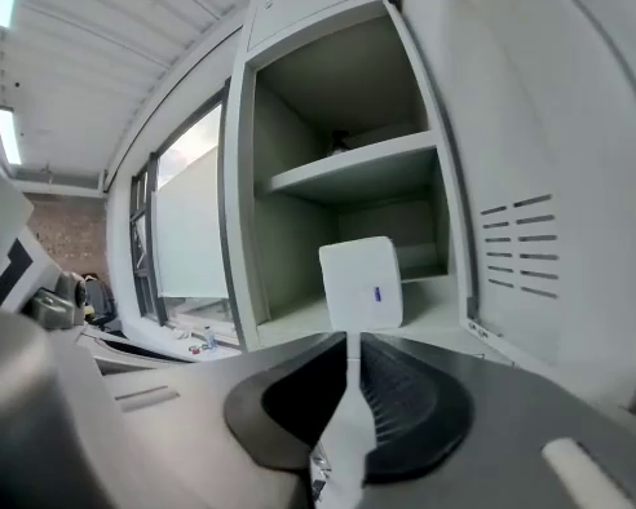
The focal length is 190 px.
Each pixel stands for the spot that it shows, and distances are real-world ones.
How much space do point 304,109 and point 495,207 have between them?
1.479 feet

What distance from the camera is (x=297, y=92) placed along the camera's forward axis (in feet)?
1.072

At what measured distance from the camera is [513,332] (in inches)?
3.48

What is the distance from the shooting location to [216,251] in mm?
1412

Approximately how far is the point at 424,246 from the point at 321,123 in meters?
0.441

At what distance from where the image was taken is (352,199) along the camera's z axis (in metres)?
0.461

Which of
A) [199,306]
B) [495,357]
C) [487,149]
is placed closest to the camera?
[487,149]

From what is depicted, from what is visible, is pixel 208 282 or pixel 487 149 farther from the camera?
pixel 208 282

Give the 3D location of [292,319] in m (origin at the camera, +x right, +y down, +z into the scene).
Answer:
(-0.034, 0.086, 0.260)

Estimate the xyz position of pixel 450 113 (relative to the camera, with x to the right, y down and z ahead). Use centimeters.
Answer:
(11.1, -12.2, 11.7)

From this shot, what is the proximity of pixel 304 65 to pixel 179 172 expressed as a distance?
6.860 ft

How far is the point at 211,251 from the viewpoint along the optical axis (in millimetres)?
1452

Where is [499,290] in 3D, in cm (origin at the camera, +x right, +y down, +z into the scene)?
(12.9, 3.0, 10.5)

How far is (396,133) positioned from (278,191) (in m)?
0.417

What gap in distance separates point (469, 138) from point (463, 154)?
0.016 metres

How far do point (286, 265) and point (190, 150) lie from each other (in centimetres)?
202.4

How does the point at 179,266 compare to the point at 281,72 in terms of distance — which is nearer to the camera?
the point at 281,72

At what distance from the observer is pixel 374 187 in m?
0.367

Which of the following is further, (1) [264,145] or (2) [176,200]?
(2) [176,200]

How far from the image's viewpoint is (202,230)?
1504 millimetres

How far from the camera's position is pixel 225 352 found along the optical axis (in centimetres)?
138.8

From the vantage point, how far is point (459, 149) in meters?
0.122

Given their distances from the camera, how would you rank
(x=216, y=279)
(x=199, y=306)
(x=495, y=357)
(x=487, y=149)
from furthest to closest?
1. (x=199, y=306)
2. (x=216, y=279)
3. (x=495, y=357)
4. (x=487, y=149)
